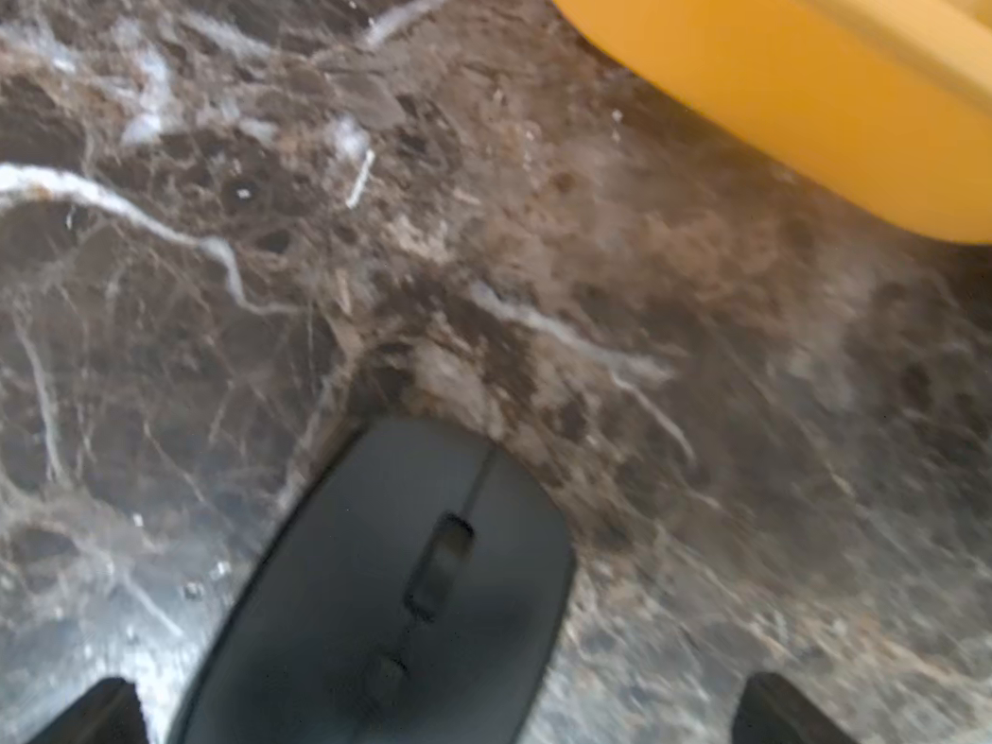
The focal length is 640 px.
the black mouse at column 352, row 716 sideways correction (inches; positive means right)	-0.7
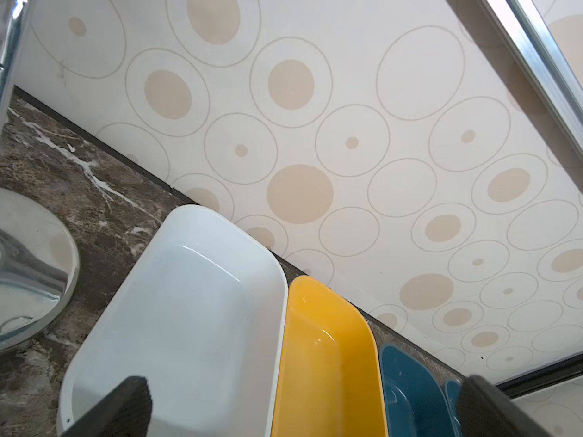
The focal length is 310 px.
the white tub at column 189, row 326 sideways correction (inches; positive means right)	-4.9
